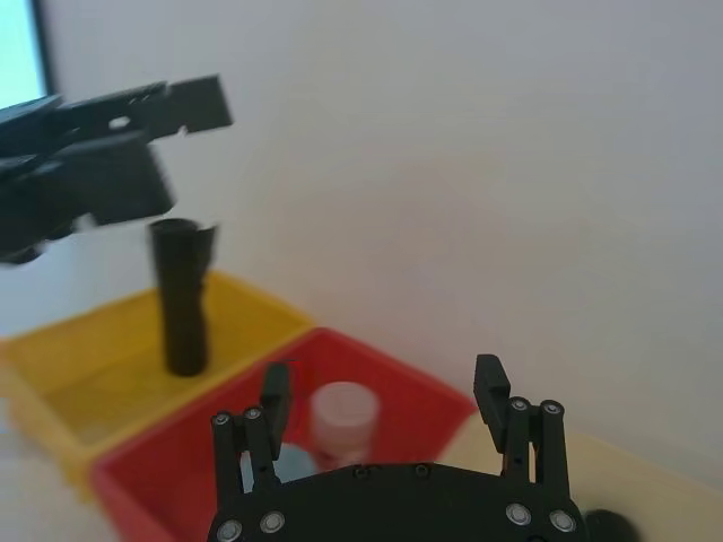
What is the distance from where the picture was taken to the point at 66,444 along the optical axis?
0.296 metres

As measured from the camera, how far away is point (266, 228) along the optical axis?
1.832 feet

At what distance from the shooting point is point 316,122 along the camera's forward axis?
0.476 m

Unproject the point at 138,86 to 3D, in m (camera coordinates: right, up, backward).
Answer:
(-0.307, 0.253, -0.607)

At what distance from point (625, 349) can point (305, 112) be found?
0.387 m

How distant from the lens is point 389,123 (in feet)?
1.426

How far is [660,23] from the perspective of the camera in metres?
0.310

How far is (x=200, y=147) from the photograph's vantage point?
0.578m

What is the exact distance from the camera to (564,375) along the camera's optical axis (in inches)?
16.43

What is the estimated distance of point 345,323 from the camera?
1.759 ft

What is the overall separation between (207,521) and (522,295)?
0.323m

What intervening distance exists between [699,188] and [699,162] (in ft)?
0.062

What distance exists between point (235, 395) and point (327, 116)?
0.956 ft

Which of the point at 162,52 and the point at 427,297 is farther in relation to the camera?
the point at 162,52

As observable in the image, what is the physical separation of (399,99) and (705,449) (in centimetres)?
40.6

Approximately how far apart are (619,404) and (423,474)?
367 mm

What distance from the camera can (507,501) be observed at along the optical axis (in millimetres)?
102

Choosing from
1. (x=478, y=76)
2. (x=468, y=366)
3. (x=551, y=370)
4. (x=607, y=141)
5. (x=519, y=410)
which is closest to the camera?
(x=519, y=410)

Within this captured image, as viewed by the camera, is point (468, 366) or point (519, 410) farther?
point (468, 366)

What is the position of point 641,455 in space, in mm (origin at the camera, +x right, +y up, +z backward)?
(252, -168, -399)

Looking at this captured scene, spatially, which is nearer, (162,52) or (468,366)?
(468,366)

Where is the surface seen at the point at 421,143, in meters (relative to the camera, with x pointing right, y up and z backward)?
(0.057, 0.120, -0.423)

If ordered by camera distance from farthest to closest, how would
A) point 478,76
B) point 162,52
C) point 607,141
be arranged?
point 162,52 → point 478,76 → point 607,141
